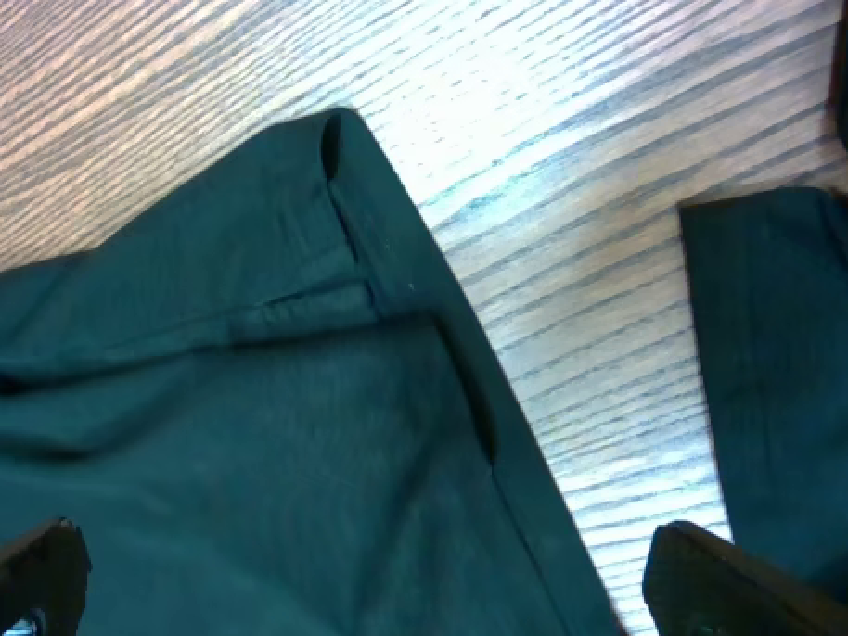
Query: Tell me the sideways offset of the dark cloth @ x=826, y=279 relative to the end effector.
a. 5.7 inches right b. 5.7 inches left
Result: a
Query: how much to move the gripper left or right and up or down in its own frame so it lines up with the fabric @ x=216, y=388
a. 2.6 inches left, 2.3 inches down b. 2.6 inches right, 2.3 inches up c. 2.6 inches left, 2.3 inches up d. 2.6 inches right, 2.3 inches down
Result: a
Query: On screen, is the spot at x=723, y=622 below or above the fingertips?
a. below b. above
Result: a
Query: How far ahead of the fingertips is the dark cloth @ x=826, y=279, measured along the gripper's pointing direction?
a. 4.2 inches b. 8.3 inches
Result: a
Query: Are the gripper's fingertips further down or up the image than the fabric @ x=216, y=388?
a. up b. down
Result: b
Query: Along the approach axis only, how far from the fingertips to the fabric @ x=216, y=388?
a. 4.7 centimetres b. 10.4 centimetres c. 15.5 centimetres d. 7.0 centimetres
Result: c
